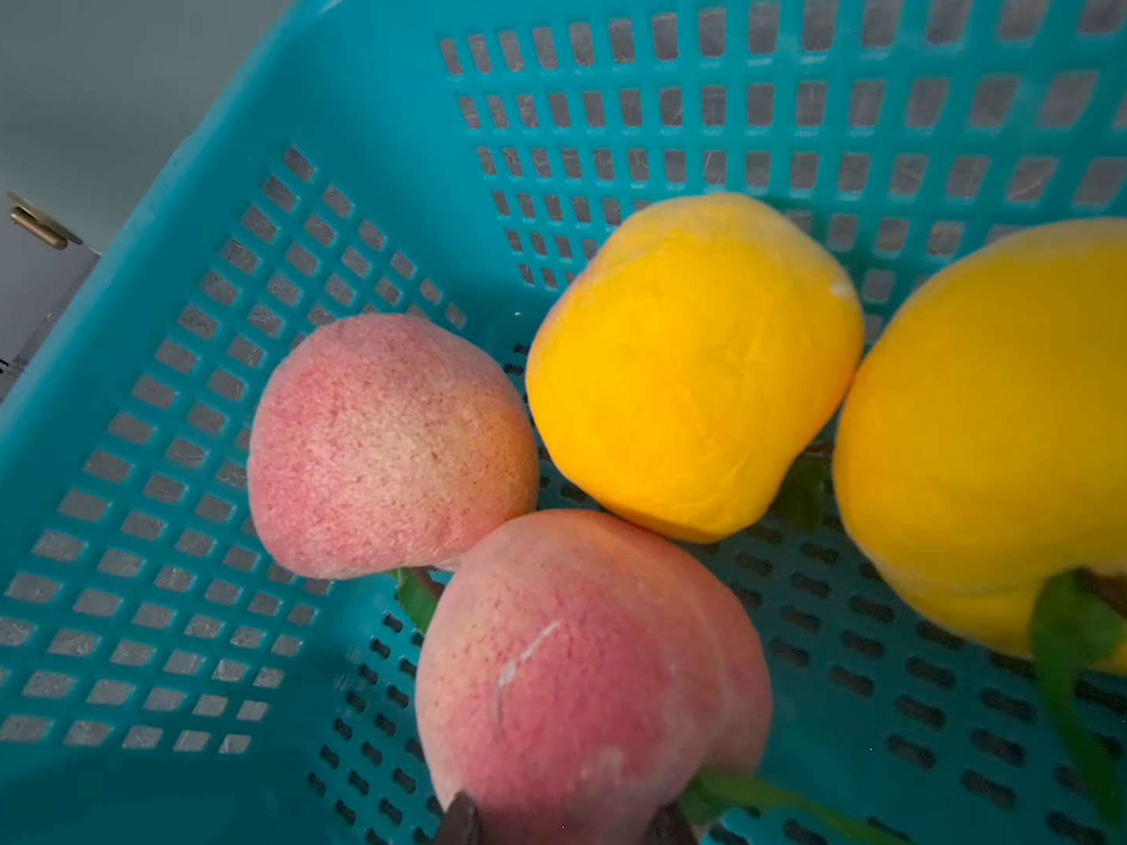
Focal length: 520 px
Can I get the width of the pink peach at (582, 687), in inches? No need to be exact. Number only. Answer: 2
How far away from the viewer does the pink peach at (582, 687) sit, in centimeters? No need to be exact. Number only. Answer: 9
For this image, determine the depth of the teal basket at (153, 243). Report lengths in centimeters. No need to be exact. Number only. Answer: 13
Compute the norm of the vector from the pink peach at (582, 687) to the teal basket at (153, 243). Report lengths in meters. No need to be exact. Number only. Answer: 0.15
